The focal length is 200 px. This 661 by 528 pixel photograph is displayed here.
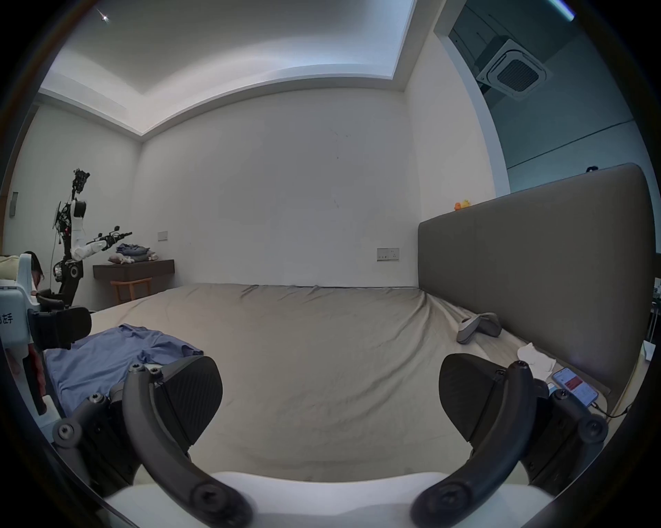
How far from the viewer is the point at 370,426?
259 millimetres

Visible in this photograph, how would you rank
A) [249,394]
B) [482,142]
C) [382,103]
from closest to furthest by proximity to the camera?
[249,394] < [482,142] < [382,103]

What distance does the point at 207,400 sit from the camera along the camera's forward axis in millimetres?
62

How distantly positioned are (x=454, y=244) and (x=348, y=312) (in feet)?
2.108

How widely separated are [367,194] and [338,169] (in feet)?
1.004

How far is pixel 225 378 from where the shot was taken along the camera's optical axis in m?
0.375

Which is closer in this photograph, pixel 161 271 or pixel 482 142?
pixel 482 142

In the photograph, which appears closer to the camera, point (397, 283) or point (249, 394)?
point (249, 394)

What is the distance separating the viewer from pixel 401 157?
4.546ft

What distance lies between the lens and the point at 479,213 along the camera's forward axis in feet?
2.123

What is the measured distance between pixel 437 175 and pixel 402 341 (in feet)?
3.610

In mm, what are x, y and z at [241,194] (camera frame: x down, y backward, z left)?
(-583, -1463, 745)

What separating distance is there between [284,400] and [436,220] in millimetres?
1187

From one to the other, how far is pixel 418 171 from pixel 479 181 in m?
0.788

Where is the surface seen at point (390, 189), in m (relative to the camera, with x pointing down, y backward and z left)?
(-0.586, -1.414, -0.467)

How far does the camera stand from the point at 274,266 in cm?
149.9

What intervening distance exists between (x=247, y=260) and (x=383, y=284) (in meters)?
1.105

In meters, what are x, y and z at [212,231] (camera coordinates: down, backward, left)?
(-0.290, -1.496, 1.028)

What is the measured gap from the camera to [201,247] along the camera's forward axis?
4.965 ft

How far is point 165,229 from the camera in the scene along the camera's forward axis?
1.517m

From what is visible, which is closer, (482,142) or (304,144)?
(482,142)

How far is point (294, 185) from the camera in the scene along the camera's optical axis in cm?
144.4

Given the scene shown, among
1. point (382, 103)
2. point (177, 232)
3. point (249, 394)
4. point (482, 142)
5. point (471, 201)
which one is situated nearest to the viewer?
point (249, 394)
